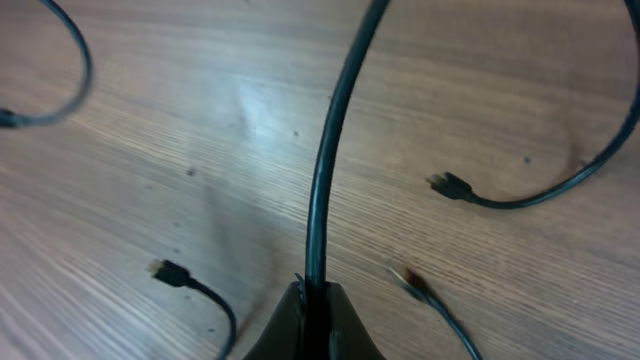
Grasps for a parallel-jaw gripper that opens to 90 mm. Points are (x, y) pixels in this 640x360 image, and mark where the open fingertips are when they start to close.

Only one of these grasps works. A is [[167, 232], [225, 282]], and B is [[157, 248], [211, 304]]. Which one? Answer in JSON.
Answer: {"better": "B", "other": "misses"}

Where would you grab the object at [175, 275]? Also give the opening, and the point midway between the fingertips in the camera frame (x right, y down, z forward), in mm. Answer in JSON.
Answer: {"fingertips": [[181, 297], [199, 261]], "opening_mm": 35, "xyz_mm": [-110, 87, 281]}

